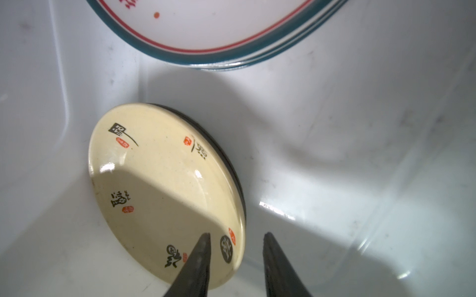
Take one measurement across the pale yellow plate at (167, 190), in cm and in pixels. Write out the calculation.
Physical span ≈ 14.6 cm
Edge pixels: (109, 110), (228, 279)
Span in the image = √((228 - 109)² + (279 - 110)²) = 207 px
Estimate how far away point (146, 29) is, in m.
0.09
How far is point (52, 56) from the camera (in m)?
0.12
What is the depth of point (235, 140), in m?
0.13
